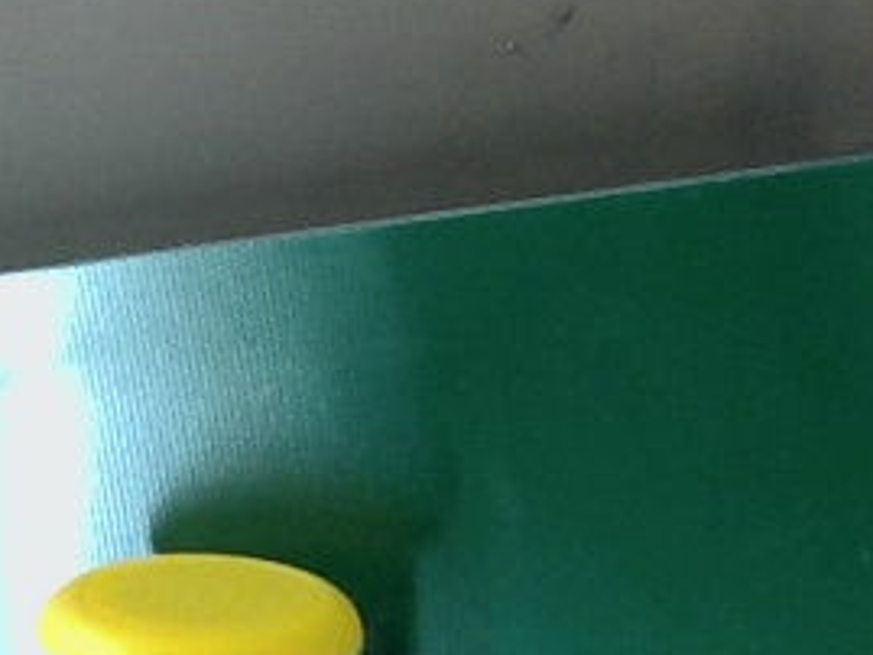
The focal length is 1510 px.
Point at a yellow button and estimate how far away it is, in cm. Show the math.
Location: (193, 637)
Opposite edges: (43, 640), (361, 640)
Size in pixels = 361 - 43 = 318 px
Real size ≈ 3.9 cm
Depth = focal length × real size / size in pixels = 1510 × 3.9 / 318 = 18.5 cm
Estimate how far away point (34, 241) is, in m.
0.277
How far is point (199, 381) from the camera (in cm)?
19.7
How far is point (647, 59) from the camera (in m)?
0.248
